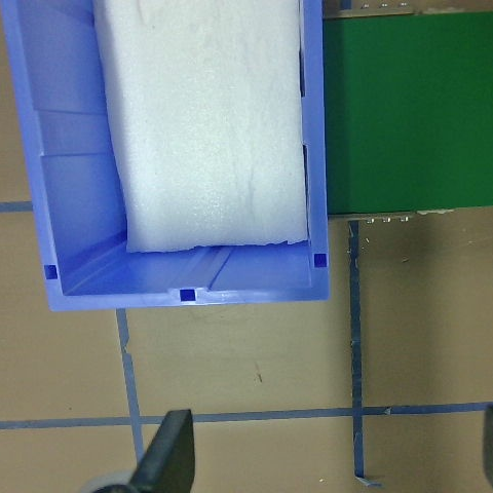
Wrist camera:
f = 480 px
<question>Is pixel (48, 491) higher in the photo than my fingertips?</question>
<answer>No.</answer>
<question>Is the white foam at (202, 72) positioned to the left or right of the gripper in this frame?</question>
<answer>Left.</answer>
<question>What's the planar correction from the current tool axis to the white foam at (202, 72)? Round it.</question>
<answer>Left: 9 cm / up: 18 cm.</answer>
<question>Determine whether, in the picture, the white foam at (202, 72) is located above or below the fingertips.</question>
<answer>Above.</answer>
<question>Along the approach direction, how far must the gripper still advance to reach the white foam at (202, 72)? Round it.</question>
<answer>Roughly 26 cm.</answer>
